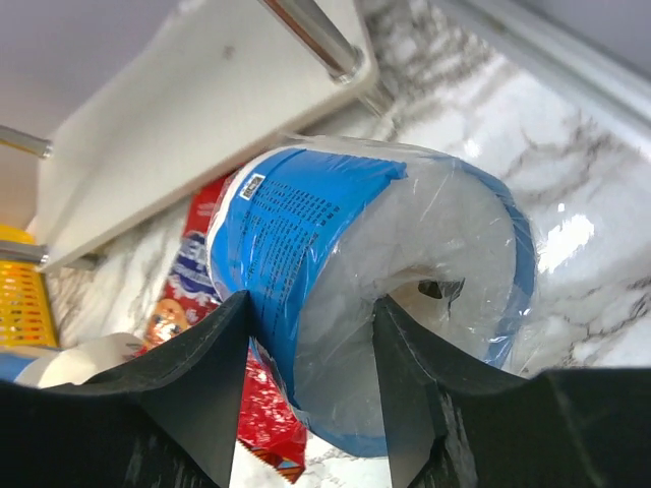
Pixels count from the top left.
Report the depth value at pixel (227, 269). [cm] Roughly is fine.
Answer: 15cm
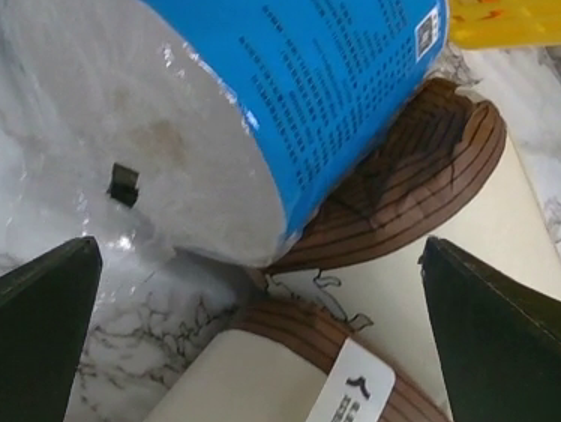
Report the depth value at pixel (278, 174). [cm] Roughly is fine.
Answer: 15cm
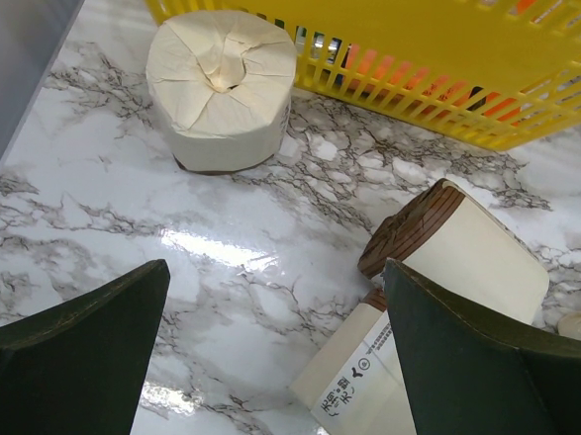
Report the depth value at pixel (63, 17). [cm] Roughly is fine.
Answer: 42cm
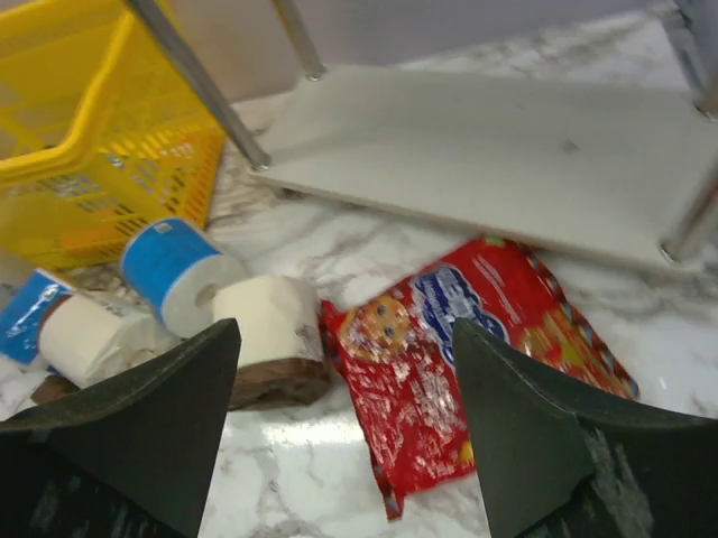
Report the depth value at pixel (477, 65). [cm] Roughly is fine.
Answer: 62cm
